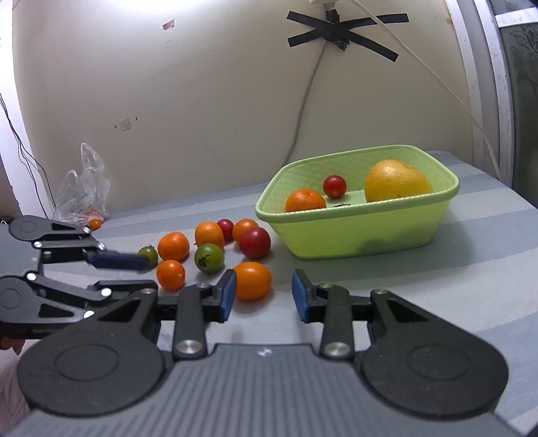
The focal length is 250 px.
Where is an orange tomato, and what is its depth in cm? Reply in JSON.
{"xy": [252, 280], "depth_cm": 16.4}
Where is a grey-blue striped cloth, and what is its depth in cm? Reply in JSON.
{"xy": [471, 269], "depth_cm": 12.1}
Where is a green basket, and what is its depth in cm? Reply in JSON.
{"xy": [363, 235], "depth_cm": 16.2}
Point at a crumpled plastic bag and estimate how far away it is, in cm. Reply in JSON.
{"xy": [82, 192], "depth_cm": 49.3}
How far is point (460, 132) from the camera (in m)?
0.328
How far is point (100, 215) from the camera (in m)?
0.517
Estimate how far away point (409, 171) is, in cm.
16.2
